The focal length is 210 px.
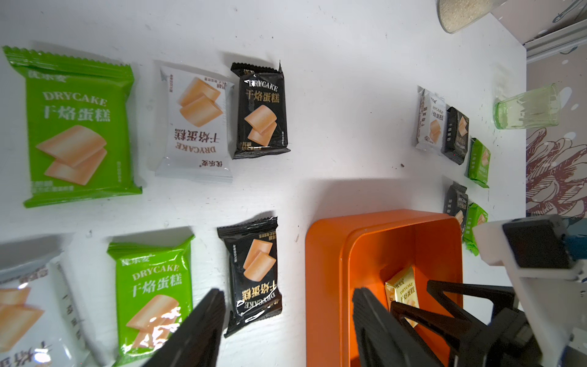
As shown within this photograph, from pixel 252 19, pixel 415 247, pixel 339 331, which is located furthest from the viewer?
pixel 415 247

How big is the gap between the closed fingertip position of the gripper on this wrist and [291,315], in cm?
13.4

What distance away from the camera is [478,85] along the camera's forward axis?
1.340ft

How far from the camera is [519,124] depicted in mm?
413

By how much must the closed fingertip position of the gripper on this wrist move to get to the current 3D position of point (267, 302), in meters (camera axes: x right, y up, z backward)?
(-0.021, -0.050, -0.084)

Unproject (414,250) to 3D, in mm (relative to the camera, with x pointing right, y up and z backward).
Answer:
(174, -93, -288)

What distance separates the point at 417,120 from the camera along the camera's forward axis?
310mm

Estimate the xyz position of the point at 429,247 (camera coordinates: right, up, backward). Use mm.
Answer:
(183, -83, -271)

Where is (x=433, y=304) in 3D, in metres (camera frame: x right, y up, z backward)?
(0.181, -0.149, -0.262)

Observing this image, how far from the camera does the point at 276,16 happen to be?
0.664ft

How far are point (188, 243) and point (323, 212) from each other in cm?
13.3

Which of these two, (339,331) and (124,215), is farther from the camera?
(339,331)

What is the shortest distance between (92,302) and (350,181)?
0.789 ft

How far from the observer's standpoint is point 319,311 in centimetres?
18.9

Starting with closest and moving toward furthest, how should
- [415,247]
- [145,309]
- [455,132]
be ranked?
[145,309], [415,247], [455,132]

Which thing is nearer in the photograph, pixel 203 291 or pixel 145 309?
pixel 145 309

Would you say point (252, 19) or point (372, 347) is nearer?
point (372, 347)

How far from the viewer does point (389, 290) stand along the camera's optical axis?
0.253 meters

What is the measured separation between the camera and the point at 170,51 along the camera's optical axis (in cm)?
15.9

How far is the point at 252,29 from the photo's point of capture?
0.625 ft

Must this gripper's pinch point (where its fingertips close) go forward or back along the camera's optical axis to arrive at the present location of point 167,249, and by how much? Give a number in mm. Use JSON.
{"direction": "forward", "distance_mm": 50}

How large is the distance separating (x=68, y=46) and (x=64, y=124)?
0.053m

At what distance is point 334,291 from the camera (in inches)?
6.69

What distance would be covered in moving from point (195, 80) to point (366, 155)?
199mm

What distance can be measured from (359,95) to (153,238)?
25.2cm

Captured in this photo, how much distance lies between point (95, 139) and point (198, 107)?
0.212 ft

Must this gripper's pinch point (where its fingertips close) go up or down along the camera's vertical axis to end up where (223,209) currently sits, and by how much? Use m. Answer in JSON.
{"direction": "up", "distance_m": 0.026}
